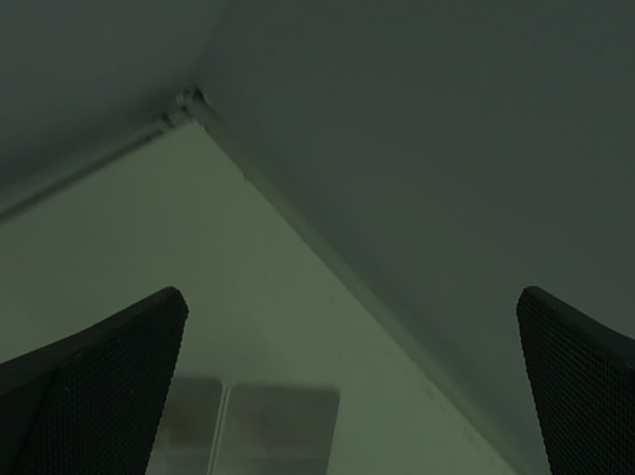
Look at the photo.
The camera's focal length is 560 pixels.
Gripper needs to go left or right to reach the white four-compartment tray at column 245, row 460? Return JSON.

{"result": "left"}

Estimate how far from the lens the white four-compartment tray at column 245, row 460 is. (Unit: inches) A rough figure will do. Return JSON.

{"result_in": 16}

